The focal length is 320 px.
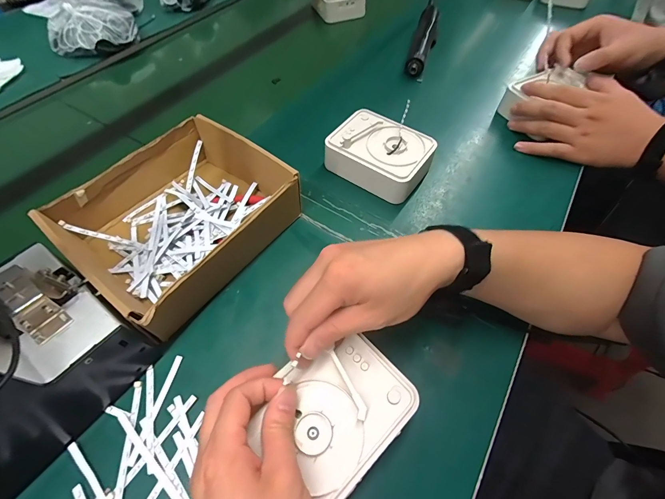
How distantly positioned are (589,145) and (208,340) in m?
0.538

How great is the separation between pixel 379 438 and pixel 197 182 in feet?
1.189

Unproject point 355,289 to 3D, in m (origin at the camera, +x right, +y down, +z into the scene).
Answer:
(0.016, 0.028, 0.225)

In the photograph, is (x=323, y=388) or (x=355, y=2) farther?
(x=355, y=2)

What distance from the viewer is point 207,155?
43.6 cm

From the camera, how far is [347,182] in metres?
0.438

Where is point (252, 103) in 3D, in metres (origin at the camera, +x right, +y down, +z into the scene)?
(-0.278, -0.506, 1.111)

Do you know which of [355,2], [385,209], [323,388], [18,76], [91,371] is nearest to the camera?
[323,388]

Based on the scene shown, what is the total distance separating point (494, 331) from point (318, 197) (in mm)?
257

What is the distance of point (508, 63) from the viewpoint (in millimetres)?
878

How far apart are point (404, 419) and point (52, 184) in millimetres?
632

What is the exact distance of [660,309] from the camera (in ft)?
0.826

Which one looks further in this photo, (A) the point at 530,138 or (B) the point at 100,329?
(A) the point at 530,138

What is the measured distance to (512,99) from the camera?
49.2 centimetres

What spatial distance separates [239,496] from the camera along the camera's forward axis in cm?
17.7

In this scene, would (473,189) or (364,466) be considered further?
(473,189)

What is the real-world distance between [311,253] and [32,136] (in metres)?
0.491

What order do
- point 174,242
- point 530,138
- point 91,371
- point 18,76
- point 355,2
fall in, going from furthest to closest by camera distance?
point 355,2
point 18,76
point 530,138
point 174,242
point 91,371

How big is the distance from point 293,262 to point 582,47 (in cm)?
55.3

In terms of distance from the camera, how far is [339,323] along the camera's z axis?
239mm

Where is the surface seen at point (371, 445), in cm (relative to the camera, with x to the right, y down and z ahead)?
(2.9, 14.6, 23.9)

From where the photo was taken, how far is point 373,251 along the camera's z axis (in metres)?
0.238

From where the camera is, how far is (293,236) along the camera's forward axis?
1.256 ft
